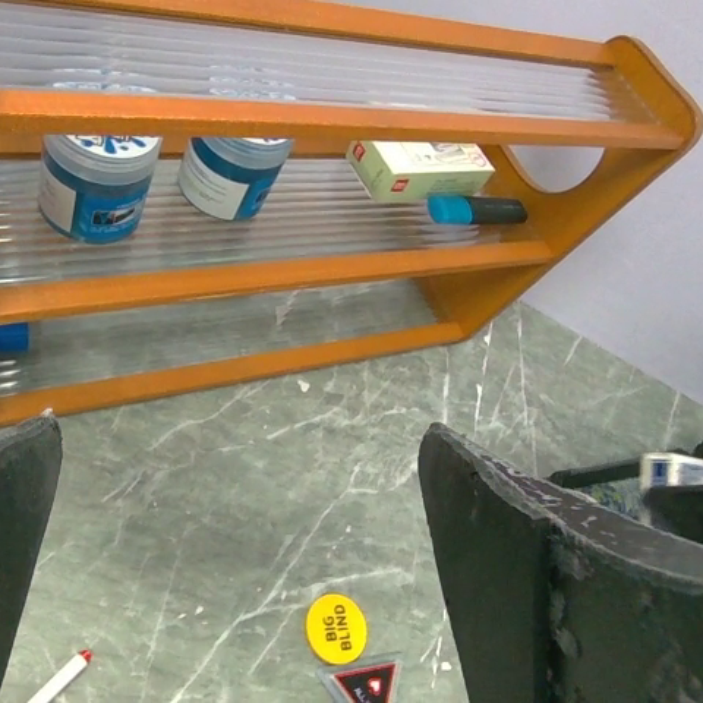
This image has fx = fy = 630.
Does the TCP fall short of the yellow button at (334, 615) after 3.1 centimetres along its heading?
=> yes
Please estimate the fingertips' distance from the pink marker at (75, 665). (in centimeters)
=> roughly 33.0 centimetres
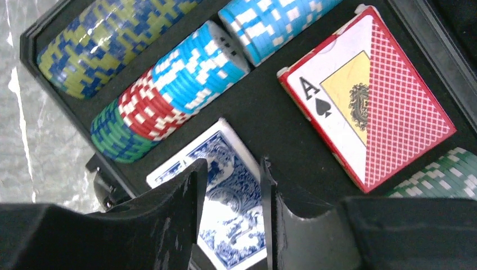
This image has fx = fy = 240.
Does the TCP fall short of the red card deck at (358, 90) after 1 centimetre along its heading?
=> yes
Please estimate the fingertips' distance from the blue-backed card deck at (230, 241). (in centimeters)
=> roughly 5.4 centimetres
